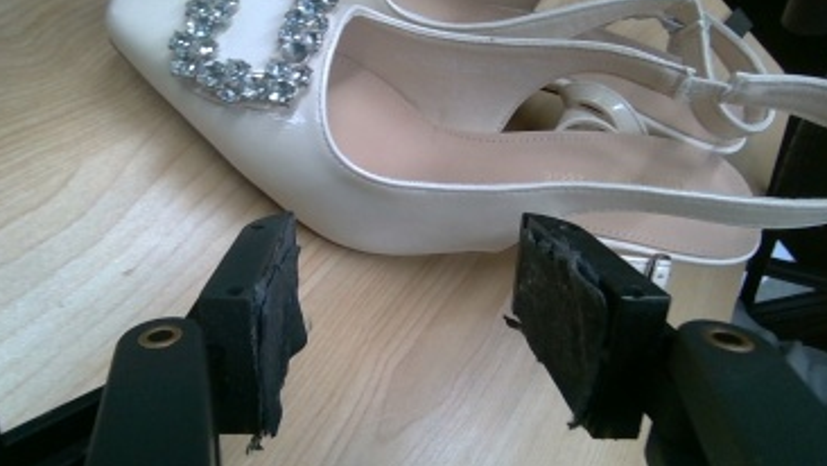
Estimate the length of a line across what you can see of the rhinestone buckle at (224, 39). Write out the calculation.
Real size: about 4.4 cm
Edge pixels: (170, 39), (321, 39)
Apparent size = 321 - 170 = 151 px
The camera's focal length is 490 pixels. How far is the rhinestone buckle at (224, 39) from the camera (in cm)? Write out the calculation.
Depth = focal length * real size / apparent size = 490 * 4.4 / 151 = 14.3 cm
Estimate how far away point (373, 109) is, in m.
0.189
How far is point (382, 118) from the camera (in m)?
0.190
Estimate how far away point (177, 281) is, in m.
0.153
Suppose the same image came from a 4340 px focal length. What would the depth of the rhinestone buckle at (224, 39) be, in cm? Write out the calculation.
Depth = focal length * real size / apparent size = 4340 * 4.4 / 151 = 126.5 cm
